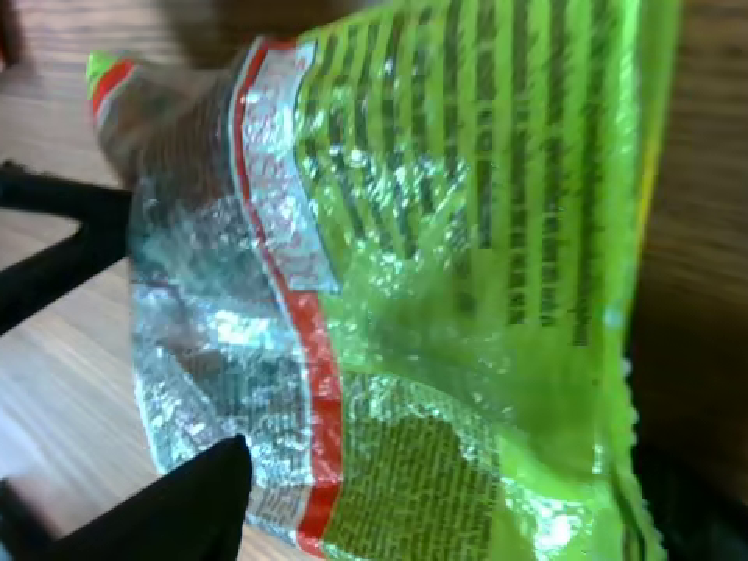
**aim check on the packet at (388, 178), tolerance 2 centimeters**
No

